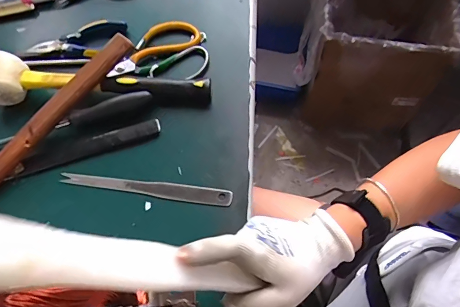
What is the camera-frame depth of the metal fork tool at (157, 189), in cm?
42.5
